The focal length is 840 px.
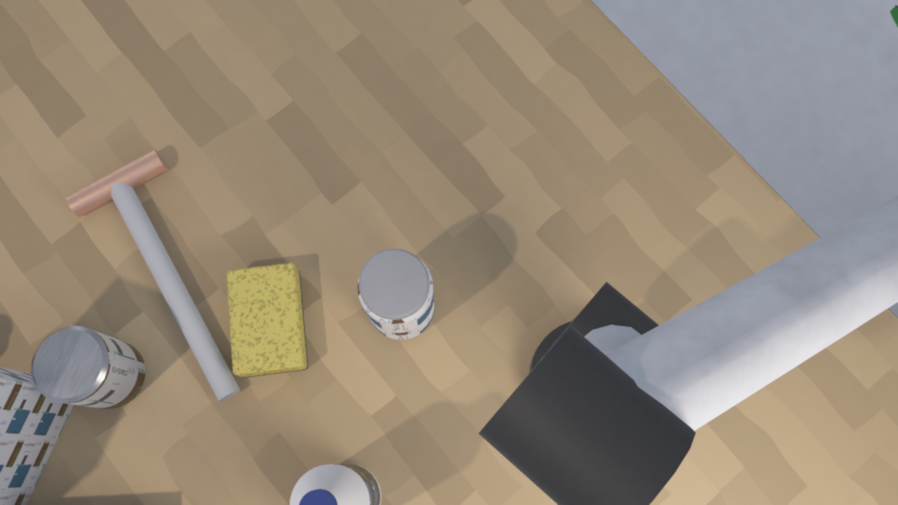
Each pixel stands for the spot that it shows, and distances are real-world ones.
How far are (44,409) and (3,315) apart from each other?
14.8cm

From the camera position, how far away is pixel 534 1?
40.04 inches

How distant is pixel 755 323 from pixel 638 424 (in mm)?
124

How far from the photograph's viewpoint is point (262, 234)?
947 mm

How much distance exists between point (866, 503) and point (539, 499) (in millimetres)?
342

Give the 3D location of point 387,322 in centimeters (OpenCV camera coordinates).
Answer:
(-5.9, 6.7, 80.6)

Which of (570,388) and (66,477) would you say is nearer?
(570,388)

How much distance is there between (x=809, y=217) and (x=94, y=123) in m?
1.52

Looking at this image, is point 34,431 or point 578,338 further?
point 34,431

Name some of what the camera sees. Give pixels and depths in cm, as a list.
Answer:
- hammer [157,260]: 91.3 cm
- sponge [266,320]: 88.6 cm

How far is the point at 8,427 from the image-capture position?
2.580ft

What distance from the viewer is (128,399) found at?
887 mm

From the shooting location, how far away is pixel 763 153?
191.3 centimetres

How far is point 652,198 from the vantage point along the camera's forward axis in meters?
0.96

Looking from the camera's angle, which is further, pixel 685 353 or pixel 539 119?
pixel 539 119

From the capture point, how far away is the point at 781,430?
2.935ft

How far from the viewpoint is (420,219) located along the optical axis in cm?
95.1

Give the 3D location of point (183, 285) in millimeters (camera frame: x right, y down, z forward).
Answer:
(-290, 36, 917)
